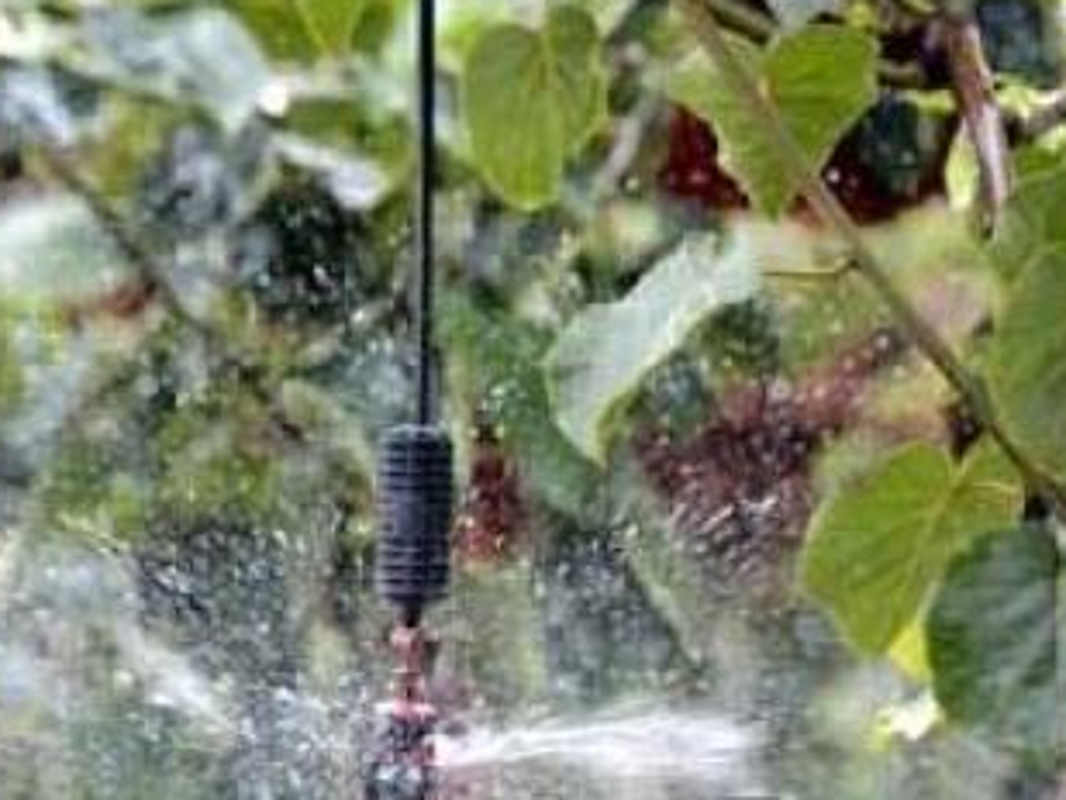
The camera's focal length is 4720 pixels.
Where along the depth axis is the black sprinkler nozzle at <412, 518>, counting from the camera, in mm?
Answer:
1644 mm
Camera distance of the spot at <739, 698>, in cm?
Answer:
189.2 cm
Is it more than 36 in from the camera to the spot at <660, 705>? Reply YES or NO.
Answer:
YES
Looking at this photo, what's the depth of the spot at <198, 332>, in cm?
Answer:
205.0 cm
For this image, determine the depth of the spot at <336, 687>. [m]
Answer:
1.814 m
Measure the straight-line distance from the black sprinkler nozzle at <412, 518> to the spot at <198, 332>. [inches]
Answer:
16.6 in
